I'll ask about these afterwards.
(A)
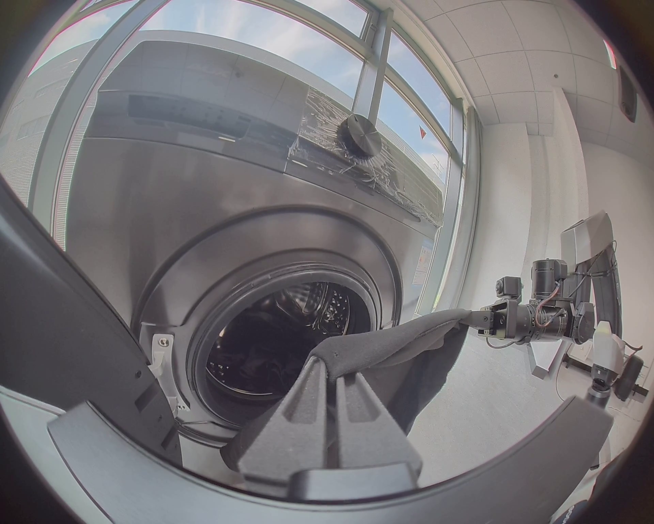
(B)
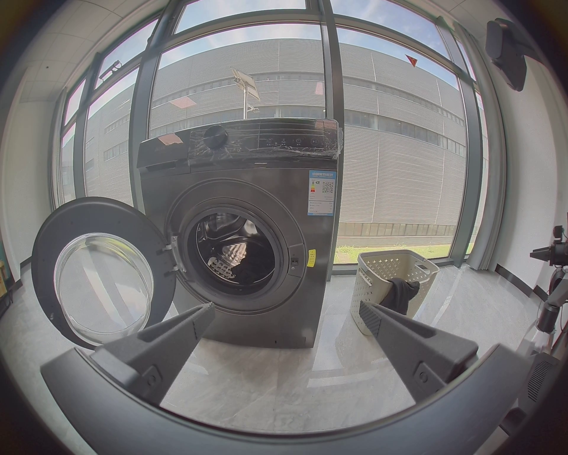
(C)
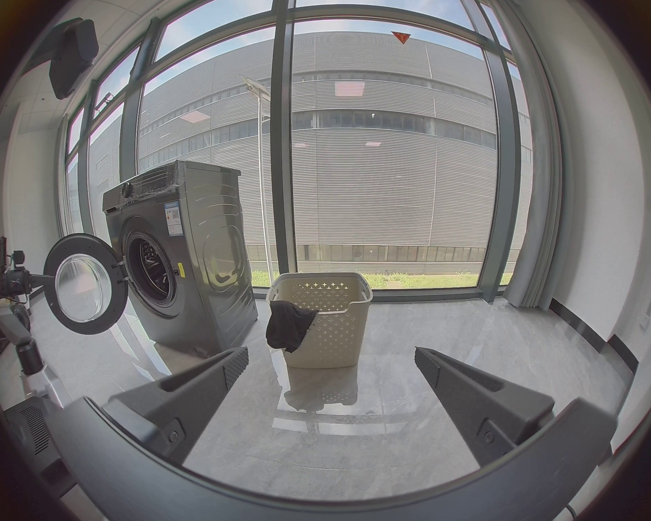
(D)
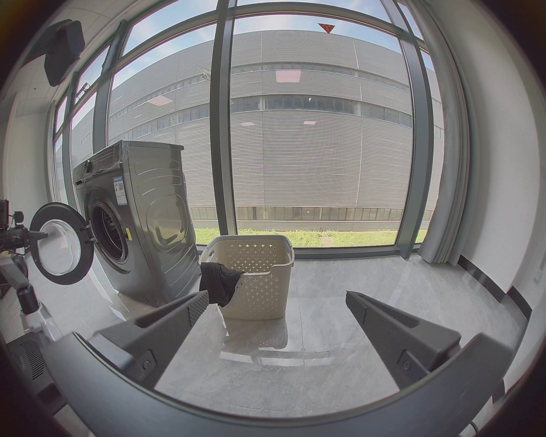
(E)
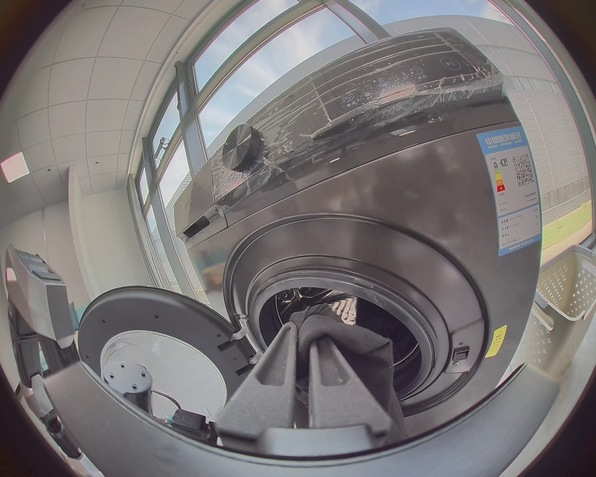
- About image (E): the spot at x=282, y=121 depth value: 0.150 m
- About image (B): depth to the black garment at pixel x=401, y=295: 0.456 m
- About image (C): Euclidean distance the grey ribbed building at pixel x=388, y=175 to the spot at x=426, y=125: 0.406 m
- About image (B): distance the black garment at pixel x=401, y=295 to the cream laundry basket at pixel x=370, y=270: 0.161 m
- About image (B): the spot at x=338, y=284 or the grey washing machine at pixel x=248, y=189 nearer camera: the grey washing machine at pixel x=248, y=189
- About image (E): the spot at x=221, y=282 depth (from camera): 0.299 m
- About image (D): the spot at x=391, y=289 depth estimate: 0.724 m
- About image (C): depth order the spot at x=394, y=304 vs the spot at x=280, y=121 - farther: the spot at x=394, y=304
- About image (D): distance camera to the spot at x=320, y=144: 0.875 m
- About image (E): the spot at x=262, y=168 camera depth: 0.168 m
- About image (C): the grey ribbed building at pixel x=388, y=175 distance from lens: 0.940 m
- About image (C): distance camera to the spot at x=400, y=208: 1.006 m
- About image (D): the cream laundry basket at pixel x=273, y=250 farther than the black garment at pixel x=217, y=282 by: 0.282 m
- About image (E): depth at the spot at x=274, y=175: 0.170 m
